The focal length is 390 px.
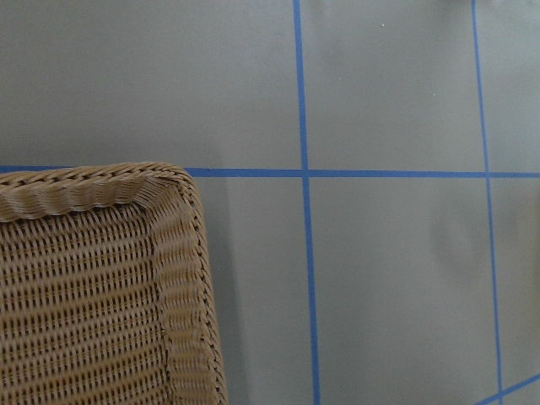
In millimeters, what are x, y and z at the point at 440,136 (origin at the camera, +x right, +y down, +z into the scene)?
(293, -117, 675)

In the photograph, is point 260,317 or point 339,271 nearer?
point 260,317

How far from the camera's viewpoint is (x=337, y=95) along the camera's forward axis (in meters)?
0.57

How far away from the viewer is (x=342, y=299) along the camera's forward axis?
547 millimetres

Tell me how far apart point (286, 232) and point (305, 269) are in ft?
0.19

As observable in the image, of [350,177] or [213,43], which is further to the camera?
[350,177]

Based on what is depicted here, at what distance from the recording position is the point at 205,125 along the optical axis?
1.517ft

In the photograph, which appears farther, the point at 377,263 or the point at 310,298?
the point at 377,263

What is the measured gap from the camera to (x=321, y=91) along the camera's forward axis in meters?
0.55

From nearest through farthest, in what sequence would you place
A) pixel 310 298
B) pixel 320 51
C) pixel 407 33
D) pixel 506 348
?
pixel 310 298, pixel 320 51, pixel 407 33, pixel 506 348

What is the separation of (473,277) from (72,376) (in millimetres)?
639

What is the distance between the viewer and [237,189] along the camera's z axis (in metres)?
0.48

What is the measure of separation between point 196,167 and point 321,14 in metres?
0.30

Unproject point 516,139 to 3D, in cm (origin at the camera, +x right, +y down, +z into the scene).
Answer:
(50.3, -13.2, 79.6)

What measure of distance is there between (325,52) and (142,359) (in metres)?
0.46

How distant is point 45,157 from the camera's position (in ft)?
1.24

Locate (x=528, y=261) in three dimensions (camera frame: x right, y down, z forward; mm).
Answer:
(519, 116, 784)

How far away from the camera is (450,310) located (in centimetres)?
65.9

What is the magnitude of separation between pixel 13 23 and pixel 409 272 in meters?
0.60

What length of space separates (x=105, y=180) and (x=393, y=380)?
0.50m

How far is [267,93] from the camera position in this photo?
507 millimetres

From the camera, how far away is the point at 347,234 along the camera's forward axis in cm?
55.8

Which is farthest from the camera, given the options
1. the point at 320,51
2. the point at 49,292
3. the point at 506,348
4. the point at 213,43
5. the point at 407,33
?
the point at 506,348
